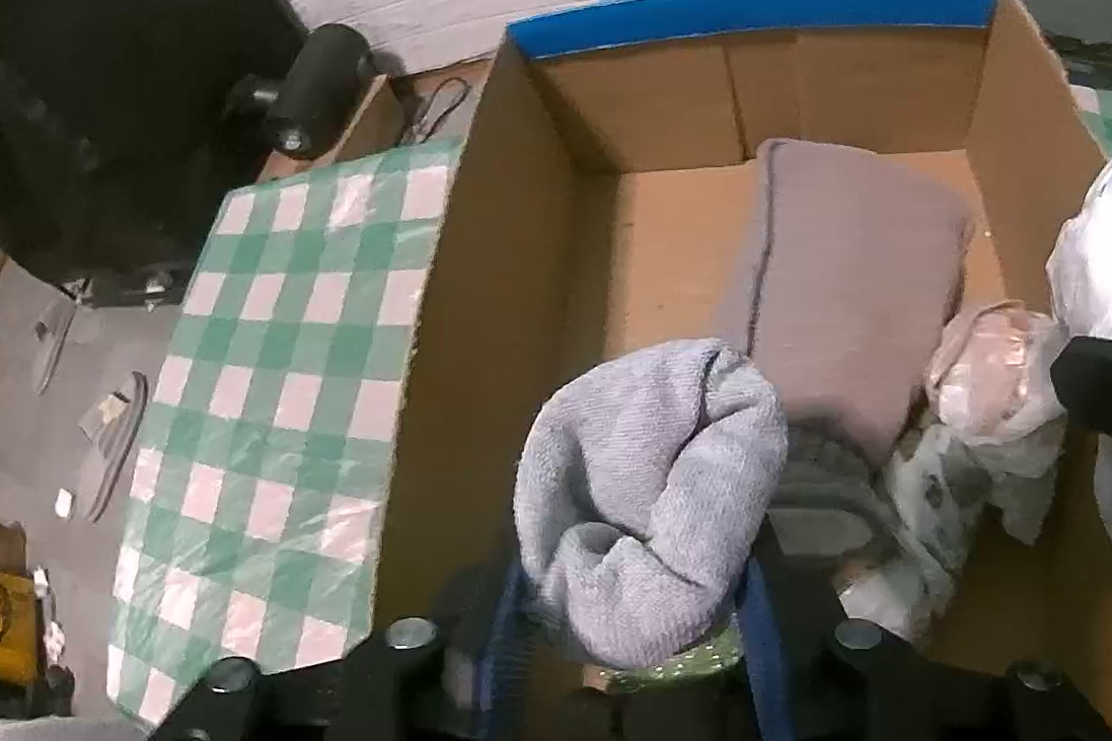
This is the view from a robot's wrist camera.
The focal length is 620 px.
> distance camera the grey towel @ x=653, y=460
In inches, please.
4.3 in.
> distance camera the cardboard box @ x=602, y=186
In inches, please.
13.3 in.
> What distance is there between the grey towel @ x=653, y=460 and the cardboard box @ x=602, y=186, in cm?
25.4 cm.
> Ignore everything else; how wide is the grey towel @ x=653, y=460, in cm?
4.4 cm.
